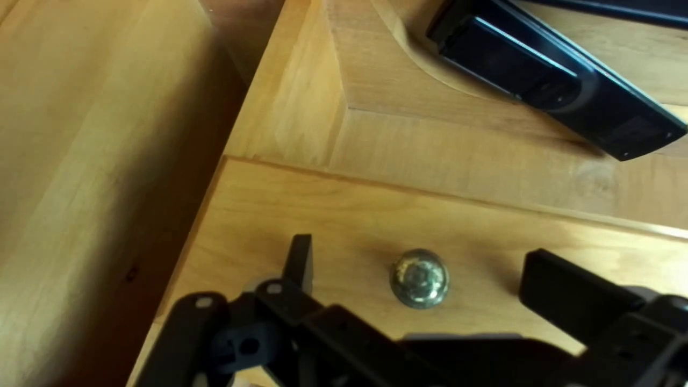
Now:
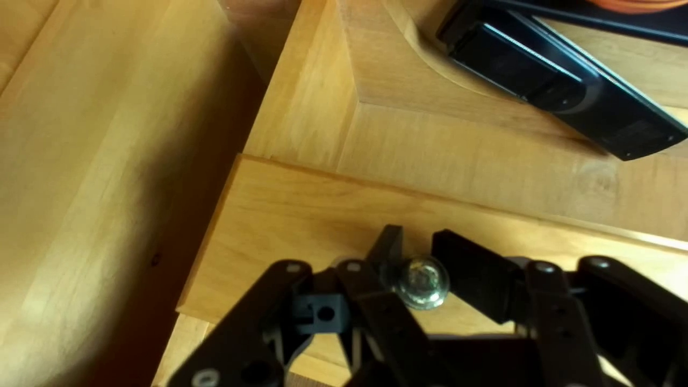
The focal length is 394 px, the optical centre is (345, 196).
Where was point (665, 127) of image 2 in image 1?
[662, 123]
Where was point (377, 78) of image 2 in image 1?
[366, 82]
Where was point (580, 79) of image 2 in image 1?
[576, 75]
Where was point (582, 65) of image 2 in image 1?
[577, 60]
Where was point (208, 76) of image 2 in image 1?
[190, 80]
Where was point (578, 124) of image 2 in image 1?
[573, 124]
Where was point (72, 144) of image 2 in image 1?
[36, 145]
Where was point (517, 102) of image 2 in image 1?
[511, 103]
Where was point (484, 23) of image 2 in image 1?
[475, 17]
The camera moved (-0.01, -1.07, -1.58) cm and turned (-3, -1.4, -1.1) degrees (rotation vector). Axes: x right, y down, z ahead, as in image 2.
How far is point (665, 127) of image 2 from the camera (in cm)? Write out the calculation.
Match in image 1: (662, 123)
Lens distortion: small
Without the rotation = (662, 123) rotated by (3, 1.4, 1.1) degrees = (683, 106)
Disparity in y = 106 - 127 = -21 px
Pixels from centre = 106 - 196 = -90 px
Depth = (focal length * move down - pixels from centre * move ahead) / disparity = (394 * (-1.07) - (-90) * (-1.58)) / (-21) = (-421.58 - 142.2) / (-21) = -563.78 / (-21) = 26.8 cm
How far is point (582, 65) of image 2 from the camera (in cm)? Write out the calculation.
Match in image 1: (577, 60)
Lens distortion: small
Without the rotation = (577, 60) rotated by (3, 1.4, 1.1) degrees = (598, 39)
Disparity in y = 39 - 65 = -26 px
Pixels from centre = 39 - 196 = -157 px
Depth = (focal length * move down - pixels from centre * move ahead) / disparity = (394 * (-1.07) - (-157) * (-1.58)) / (-26) = (-421.58 - 248.06) / (-26) = -669.64 / (-26) = 25.8 cm
